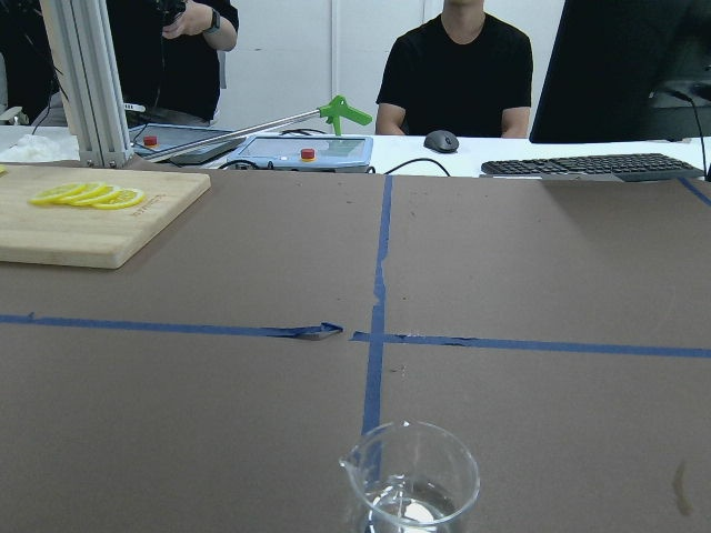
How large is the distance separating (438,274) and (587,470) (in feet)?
0.734

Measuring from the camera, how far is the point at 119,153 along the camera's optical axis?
2.325 feet

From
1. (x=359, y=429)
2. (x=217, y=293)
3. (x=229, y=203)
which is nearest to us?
(x=359, y=429)

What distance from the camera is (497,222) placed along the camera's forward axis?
22.80 inches

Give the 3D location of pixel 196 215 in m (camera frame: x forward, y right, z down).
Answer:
(0.583, -0.182, -0.055)

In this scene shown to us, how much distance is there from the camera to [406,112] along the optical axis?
1660 mm

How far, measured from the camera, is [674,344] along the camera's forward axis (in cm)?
37.6

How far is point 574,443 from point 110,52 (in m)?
0.693

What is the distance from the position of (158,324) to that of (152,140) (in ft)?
2.765

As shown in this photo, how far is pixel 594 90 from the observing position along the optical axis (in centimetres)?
72.9

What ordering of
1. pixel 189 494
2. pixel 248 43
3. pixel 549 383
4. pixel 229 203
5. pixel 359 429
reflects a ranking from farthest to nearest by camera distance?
1. pixel 248 43
2. pixel 229 203
3. pixel 549 383
4. pixel 359 429
5. pixel 189 494

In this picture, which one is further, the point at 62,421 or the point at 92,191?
the point at 92,191

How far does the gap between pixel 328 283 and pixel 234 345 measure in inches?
4.38

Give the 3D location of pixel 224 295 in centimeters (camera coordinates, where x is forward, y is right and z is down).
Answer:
(42.8, -11.0, 2.6)

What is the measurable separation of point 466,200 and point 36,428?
503 millimetres

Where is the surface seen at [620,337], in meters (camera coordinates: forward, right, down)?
(0.383, 0.197, 0.054)

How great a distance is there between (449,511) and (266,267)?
0.289 metres

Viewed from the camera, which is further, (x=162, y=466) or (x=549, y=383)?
(x=549, y=383)

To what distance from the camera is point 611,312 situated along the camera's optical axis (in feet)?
1.356

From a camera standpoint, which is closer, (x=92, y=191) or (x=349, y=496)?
(x=349, y=496)

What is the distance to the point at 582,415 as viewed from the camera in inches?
12.17

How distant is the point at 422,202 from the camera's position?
630 mm

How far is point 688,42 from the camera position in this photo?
2.370 ft
